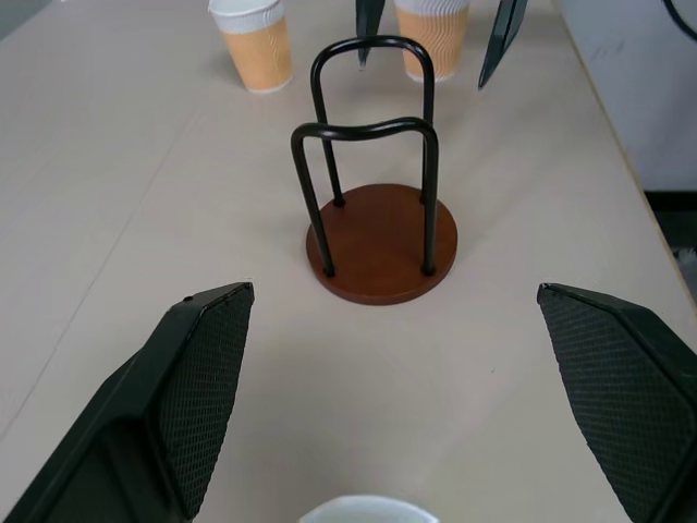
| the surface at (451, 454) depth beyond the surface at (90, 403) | 0.15 metres |
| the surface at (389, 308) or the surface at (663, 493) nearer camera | The surface at (663, 493) |
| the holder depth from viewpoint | 0.28 metres |
